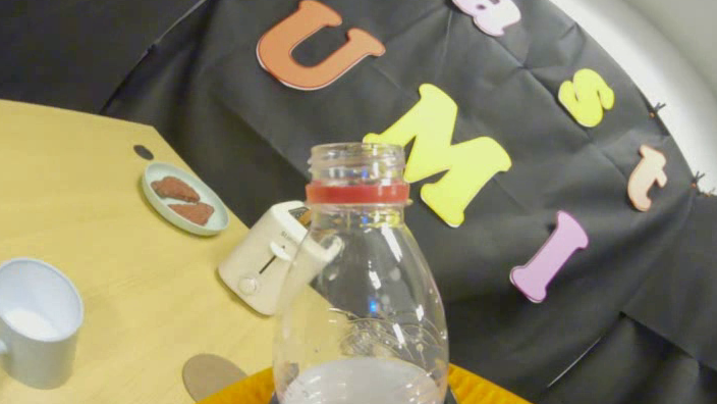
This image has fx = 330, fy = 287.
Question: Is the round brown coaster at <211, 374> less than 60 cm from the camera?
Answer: yep

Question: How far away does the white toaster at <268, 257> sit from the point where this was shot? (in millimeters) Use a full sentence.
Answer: From where the picture was taken, the white toaster at <268, 257> is about 480 mm away.

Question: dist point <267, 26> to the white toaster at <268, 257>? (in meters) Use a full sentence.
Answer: Between point <267, 26> and the white toaster at <268, 257>, the distance is 0.856 m.

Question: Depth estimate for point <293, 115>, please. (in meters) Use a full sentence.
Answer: The camera is separated from point <293, 115> by 0.888 m.

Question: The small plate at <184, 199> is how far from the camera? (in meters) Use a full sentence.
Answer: Seen from the camera, the small plate at <184, 199> lies at a depth of 0.642 m.

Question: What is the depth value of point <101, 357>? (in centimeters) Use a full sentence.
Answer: From where the picture was taken, point <101, 357> is about 21.6 cm away.

